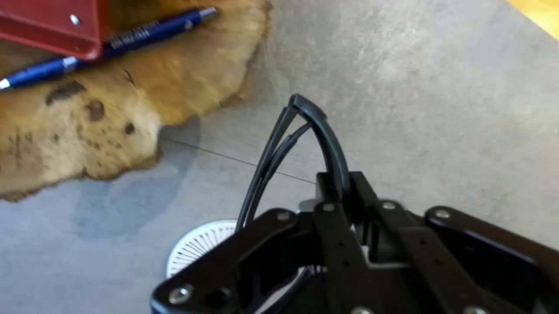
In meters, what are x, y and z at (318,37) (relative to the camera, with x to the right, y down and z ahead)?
(0.030, -0.098, 0.259)

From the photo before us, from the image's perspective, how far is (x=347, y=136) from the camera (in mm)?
300

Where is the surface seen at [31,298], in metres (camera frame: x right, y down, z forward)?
(-0.214, 0.121, 0.276)

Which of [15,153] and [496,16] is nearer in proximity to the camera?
[15,153]

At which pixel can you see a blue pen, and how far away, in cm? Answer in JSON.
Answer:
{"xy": [148, 36], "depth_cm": 19.4}

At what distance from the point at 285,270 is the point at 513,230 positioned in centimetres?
42.3

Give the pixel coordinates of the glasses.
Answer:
[332, 144]

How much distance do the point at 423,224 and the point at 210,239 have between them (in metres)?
0.216

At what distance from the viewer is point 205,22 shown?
7.67 inches

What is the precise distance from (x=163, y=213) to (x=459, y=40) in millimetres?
309

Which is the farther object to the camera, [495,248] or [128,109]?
[128,109]

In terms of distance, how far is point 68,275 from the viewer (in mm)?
278

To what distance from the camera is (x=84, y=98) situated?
0.629 feet

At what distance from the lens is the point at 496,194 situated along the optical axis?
1.257 ft

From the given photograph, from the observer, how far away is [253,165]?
286 mm

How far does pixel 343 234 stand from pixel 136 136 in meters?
0.150

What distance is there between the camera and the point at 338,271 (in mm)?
85

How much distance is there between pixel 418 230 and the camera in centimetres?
10.3

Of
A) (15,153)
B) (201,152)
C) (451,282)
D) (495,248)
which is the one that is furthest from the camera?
(201,152)
